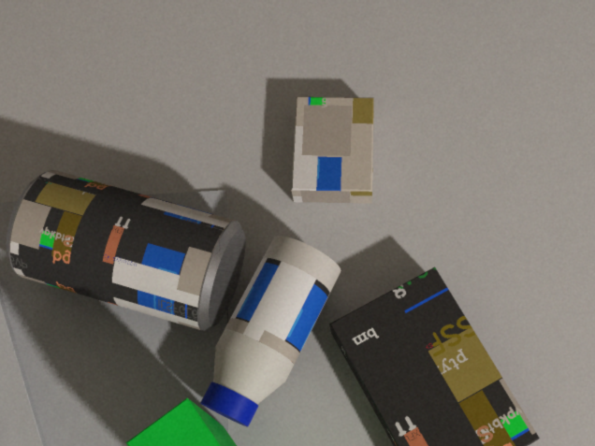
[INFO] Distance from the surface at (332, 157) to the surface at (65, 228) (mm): 164
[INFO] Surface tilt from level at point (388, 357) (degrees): 0
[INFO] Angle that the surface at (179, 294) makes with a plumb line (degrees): 47
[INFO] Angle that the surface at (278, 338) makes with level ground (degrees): 31
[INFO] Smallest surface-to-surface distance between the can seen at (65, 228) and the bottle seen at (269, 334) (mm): 7
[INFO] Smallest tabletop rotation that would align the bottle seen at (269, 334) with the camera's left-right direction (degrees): 63
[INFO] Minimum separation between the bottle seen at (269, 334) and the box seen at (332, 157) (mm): 35
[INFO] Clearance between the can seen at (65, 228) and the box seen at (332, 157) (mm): 41
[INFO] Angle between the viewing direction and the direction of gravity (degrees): 21
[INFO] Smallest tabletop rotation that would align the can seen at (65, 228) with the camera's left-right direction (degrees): 18
